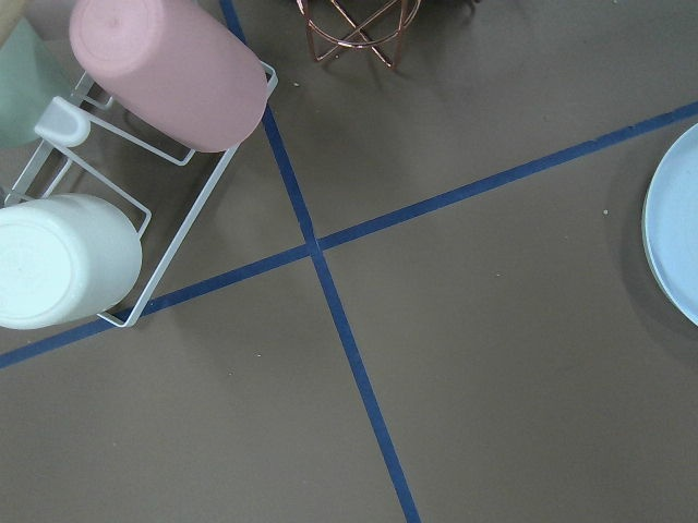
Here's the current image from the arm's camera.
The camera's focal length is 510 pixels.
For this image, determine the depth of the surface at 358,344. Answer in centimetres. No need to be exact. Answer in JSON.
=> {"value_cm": 40}
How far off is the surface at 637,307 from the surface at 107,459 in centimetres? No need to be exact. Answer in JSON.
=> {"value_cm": 43}
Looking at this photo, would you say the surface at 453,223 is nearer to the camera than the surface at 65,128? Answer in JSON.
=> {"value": false}
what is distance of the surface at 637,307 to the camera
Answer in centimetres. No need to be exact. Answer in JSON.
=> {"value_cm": 39}
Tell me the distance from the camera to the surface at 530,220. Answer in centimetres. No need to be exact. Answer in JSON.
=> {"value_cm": 40}
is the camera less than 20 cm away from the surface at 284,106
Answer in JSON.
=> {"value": false}
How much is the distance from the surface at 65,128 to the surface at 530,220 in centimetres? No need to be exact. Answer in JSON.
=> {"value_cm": 32}
